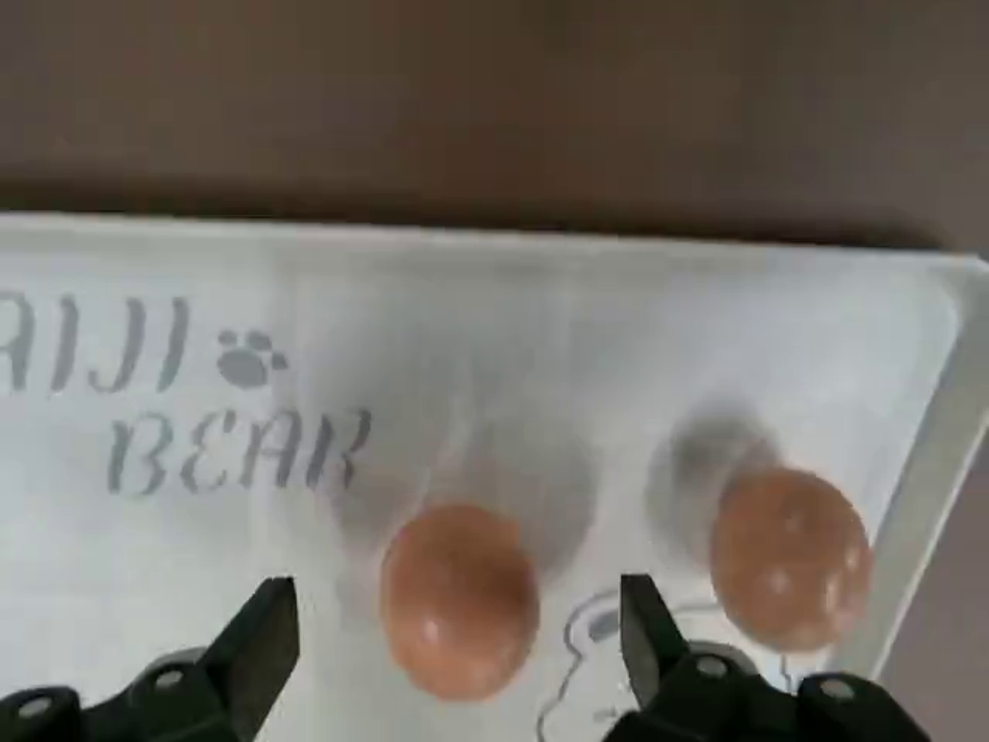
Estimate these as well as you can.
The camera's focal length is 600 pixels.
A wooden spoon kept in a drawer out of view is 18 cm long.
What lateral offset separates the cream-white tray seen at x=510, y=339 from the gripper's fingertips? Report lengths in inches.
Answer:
0.5 inches right
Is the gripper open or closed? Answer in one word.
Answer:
Open
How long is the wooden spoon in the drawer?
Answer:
18 cm
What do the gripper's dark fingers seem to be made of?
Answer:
They seem to be made of black plastic.
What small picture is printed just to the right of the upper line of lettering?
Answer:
A grey paw print
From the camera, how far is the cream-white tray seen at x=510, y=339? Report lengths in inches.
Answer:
6.1 inches
